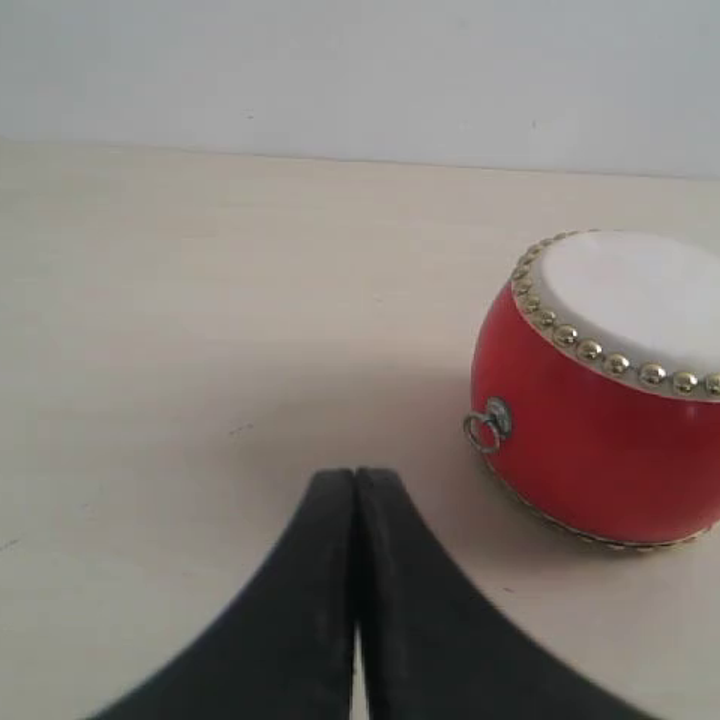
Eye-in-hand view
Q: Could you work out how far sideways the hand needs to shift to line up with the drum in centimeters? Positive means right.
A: 10.7
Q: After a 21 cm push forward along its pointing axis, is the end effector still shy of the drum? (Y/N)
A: N
